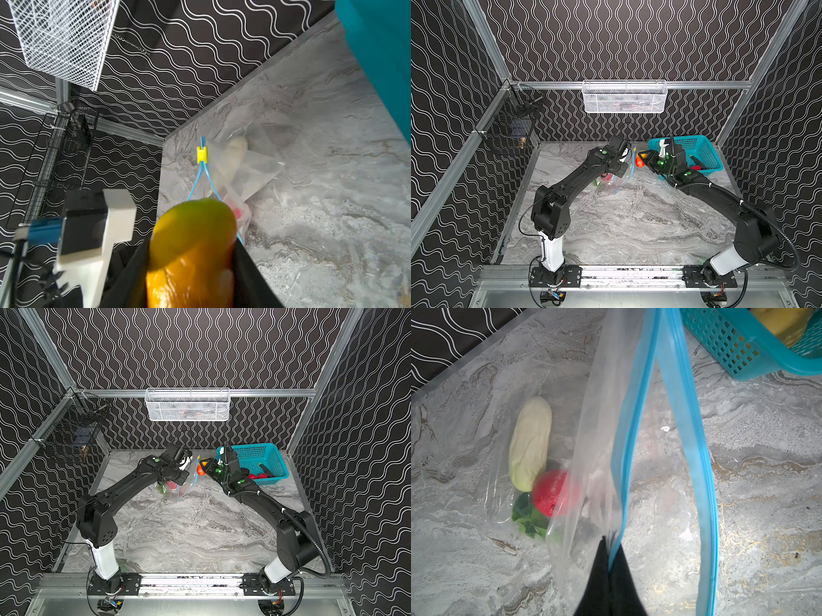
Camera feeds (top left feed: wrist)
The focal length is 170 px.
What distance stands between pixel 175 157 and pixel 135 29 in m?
0.397

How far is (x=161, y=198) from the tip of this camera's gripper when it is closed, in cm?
61.0

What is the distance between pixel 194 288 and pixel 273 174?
0.288 m

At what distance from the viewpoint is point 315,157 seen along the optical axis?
28.1cm

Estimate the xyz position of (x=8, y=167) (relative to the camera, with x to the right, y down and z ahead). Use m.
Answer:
(-0.603, 0.038, 0.470)

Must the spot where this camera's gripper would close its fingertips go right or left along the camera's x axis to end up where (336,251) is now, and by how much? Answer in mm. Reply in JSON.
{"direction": "right", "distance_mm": 178}

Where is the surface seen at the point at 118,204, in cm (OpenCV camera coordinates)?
(-6.3, 3.4, 11.9)

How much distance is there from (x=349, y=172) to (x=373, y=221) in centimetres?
5.8

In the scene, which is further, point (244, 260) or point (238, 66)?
point (238, 66)

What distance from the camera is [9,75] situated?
450 mm

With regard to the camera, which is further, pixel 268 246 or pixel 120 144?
pixel 120 144

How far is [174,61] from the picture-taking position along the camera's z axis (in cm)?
43.5

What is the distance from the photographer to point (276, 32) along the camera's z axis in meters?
0.366

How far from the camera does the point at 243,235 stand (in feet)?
1.159

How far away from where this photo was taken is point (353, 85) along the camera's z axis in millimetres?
262

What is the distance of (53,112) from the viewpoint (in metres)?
0.559

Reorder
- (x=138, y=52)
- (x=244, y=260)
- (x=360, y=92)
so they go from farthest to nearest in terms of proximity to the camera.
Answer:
(x=138, y=52), (x=360, y=92), (x=244, y=260)

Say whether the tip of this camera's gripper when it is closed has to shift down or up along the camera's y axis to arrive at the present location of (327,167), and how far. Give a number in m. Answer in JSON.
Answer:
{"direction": "up", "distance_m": 0.030}

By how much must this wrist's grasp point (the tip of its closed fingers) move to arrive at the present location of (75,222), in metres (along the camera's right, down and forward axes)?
(-0.069, -0.009, 0.003)

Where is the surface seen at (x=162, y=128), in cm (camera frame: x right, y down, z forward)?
(-19.3, -10.5, 74.6)

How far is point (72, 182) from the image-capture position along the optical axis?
57.1 centimetres

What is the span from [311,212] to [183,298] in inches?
10.29

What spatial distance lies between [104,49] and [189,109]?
392 millimetres

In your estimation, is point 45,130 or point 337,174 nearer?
point 337,174

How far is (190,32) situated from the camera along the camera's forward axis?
0.366 m

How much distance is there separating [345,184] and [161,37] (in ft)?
1.383

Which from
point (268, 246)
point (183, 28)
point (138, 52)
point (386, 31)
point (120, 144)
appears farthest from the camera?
point (120, 144)
